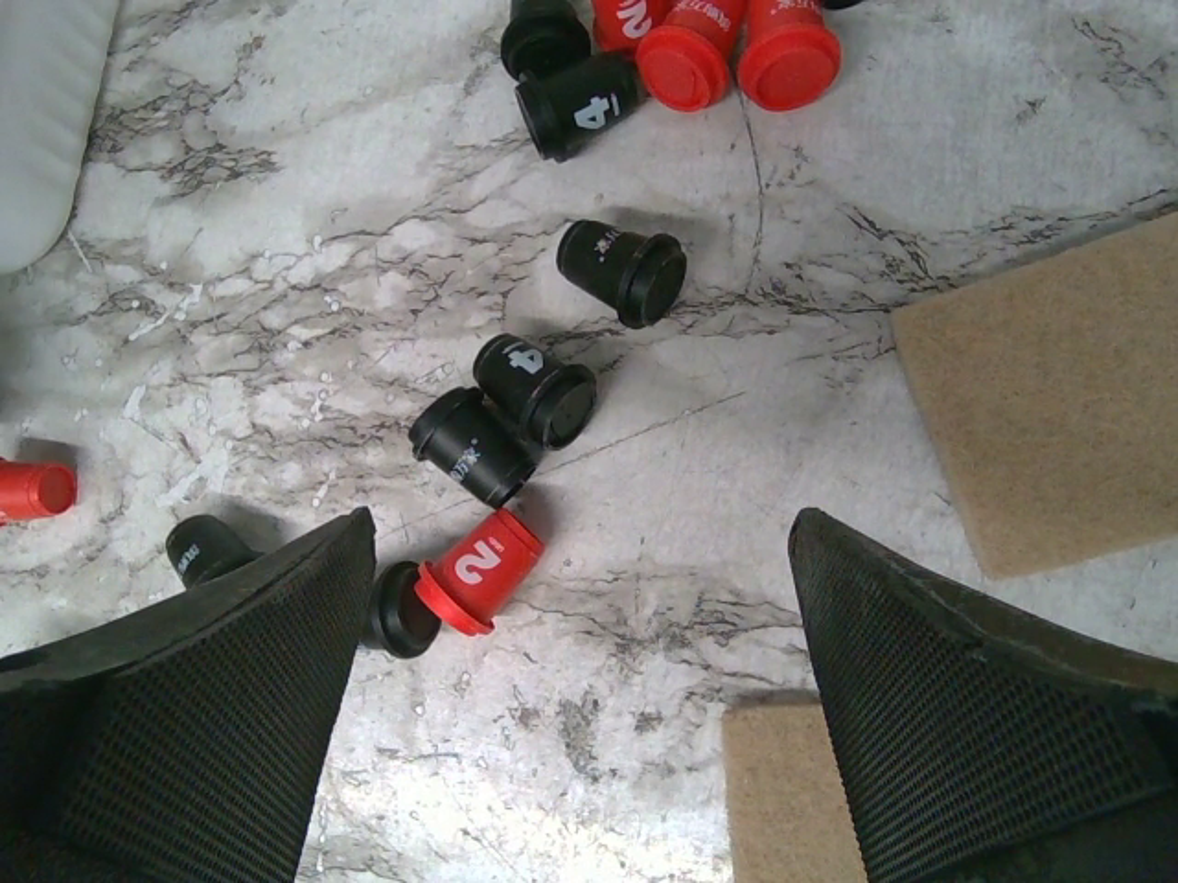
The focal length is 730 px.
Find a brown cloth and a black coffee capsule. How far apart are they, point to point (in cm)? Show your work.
Brown cloth: pixel (1040, 366), depth ≈ 24.3 cm
Black coffee capsule: pixel (461, 436), depth ≈ 26.6 cm
Difference across the image ≈ 20.2 cm
Depth difference = 26.6 − 24.3 = 2.3 cm
Distance = √(difference across the image² + depth difference²) = √(20.2² + 2.3²) = 20.3 cm
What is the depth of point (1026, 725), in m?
0.070
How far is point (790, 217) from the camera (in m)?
0.277
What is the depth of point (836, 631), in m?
0.121
